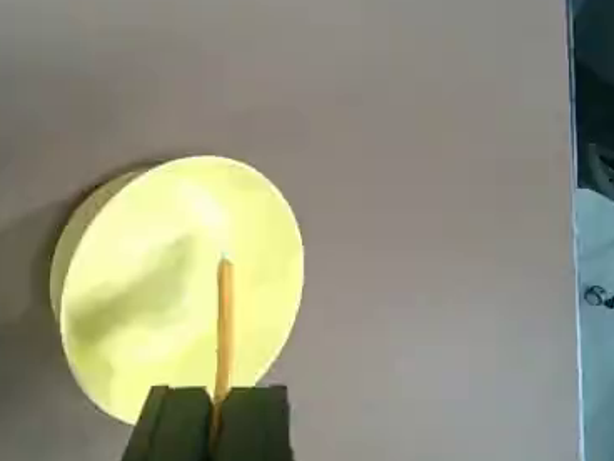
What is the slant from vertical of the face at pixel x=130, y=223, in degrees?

75°

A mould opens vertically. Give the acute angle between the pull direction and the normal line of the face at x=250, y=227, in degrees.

70°

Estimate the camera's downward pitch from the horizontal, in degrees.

46°

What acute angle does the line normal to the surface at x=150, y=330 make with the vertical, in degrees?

12°

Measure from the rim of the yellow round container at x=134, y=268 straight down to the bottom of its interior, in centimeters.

4.2 centimeters

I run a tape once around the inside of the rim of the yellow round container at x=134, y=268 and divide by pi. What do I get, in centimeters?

10.9 centimeters

